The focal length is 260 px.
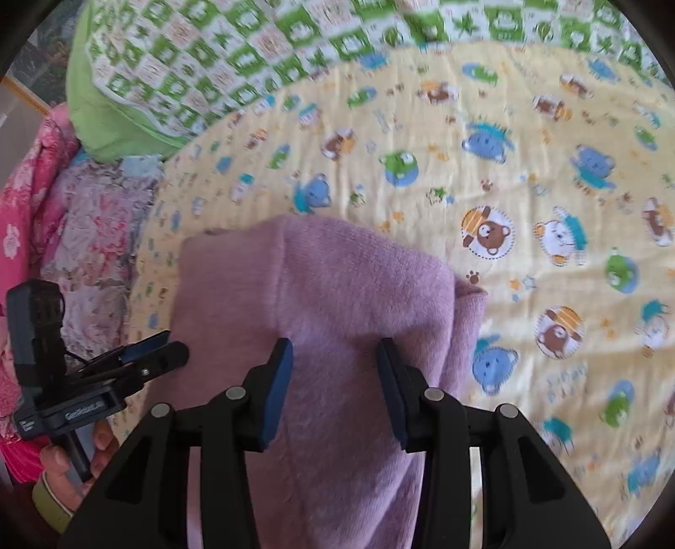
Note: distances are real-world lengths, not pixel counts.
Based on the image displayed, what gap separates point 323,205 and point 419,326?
10.8 cm

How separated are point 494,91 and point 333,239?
16.4 cm

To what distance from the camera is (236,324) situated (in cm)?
15.4

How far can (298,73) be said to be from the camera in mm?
222

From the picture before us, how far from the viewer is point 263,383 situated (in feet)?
0.287

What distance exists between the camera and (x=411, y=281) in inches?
4.56

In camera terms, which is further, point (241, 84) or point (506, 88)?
point (241, 84)

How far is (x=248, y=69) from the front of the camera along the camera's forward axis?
0.717ft

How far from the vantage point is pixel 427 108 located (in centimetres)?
14.7

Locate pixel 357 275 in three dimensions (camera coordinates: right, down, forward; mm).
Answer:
(10, -3, 126)

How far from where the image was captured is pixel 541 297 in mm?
107

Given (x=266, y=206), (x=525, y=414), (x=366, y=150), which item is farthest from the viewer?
(x=266, y=206)

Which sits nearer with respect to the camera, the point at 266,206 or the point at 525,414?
the point at 525,414

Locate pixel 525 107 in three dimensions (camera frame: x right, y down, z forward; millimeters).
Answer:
(131, -121, 112)

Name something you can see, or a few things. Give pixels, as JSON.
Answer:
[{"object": "pink floral blanket", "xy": [29, 211]}]

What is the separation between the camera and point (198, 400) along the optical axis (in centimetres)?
15.4

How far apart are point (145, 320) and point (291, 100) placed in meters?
0.357

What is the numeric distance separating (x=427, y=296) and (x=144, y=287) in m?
0.416
